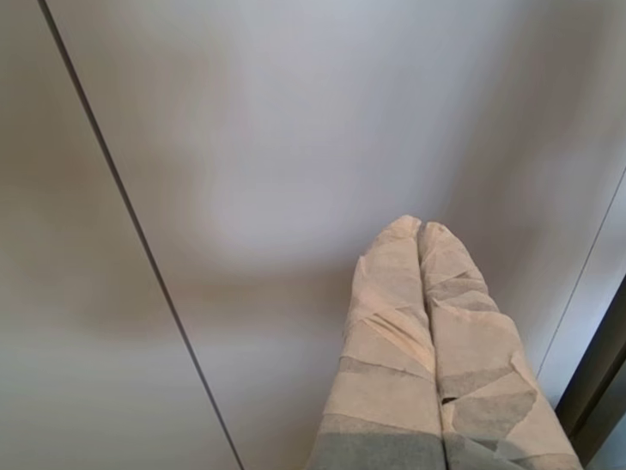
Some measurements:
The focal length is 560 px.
Depth estimate for the spot at pixel 4,136, please. Measure in m.
That's 0.39 m.

Tell me the distance from the camera to the spot at pixel 586,198. Measure in m.
It's roughly 0.54 m from the lens.

Is the spot at pixel 428,112 nearer to the camera than the spot at pixel 179,338, or the other way round?
The spot at pixel 428,112 sits closer.

What is the distance between the camera and the spot at pixel 609,381? Measure in m.
Roughly 0.79 m from the viewpoint.

What's the z-distance of the spot at pixel 410,70 from the camera? Measure in m.
0.41 m, roughly.

Report the depth value at the spot at pixel 63,451. Measure in m.
Approximately 0.71 m.

